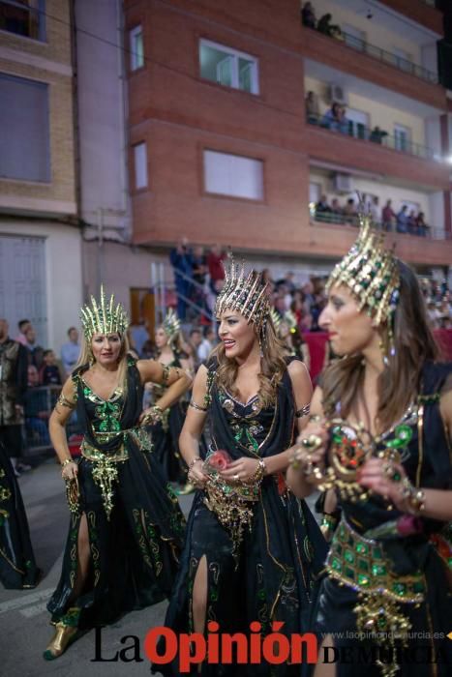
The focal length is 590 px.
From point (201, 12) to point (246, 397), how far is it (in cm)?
1678

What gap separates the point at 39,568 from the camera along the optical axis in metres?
5.36

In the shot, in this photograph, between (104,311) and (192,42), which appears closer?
(104,311)

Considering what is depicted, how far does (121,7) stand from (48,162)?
17.6ft

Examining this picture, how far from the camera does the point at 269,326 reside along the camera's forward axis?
383 cm

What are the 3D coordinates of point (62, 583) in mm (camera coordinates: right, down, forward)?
(-1175, 1762, 4223)

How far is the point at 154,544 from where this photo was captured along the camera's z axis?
14.7 ft

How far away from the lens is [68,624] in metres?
4.05

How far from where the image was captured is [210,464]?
3180mm

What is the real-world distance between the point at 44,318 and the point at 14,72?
599 centimetres

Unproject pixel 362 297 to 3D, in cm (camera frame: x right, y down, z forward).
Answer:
(52, -16, 224)

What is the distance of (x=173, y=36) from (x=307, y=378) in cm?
1570

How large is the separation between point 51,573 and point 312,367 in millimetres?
7134

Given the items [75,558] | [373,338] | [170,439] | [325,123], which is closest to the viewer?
[373,338]

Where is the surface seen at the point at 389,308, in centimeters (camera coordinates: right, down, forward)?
(62, -12, 225)

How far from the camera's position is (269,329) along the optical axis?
149 inches

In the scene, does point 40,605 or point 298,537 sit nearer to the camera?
point 298,537

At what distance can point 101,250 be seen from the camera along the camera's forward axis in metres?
16.1

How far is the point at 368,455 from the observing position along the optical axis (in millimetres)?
2129

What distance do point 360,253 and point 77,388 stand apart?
9.02 feet

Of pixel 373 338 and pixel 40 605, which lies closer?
pixel 373 338

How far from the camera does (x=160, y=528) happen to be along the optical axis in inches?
175

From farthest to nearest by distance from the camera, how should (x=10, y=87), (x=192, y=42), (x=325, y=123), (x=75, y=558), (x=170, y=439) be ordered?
1. (x=325, y=123)
2. (x=192, y=42)
3. (x=10, y=87)
4. (x=170, y=439)
5. (x=75, y=558)
